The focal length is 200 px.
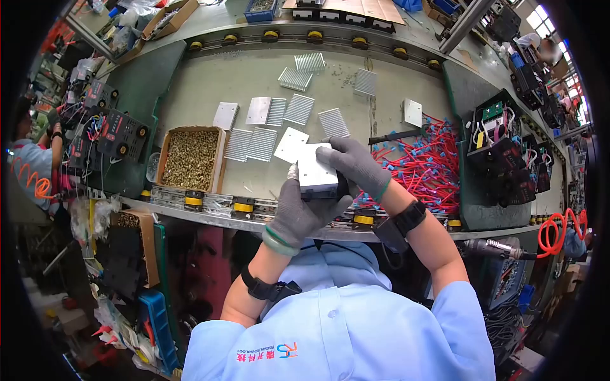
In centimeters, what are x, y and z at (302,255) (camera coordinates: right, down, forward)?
(-0.1, 17.8, 47.4)

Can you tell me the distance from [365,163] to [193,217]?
0.400 meters

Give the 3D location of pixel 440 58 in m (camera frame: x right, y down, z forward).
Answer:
(0.512, -0.470, 0.465)

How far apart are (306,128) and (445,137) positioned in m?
0.448

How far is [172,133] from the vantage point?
0.494 meters

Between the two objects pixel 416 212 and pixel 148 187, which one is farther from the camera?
pixel 148 187

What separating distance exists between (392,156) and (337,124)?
180 millimetres

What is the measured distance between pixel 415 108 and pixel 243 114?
0.520 metres

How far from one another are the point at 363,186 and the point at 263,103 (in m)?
0.362

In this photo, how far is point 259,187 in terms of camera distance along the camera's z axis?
1.647 ft

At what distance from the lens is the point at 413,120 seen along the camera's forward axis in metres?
0.483

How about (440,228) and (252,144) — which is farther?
(252,144)

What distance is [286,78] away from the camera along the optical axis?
496 mm

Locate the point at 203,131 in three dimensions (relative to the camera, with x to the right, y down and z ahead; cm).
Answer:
(-28.7, -15.6, 49.9)

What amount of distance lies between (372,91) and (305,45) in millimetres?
265

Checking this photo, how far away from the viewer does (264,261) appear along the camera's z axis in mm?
303

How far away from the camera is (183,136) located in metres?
0.500

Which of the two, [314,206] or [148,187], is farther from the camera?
[148,187]

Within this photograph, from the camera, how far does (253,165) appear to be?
0.505m

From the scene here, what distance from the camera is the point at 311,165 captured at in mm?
329

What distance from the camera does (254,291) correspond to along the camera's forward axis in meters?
0.292
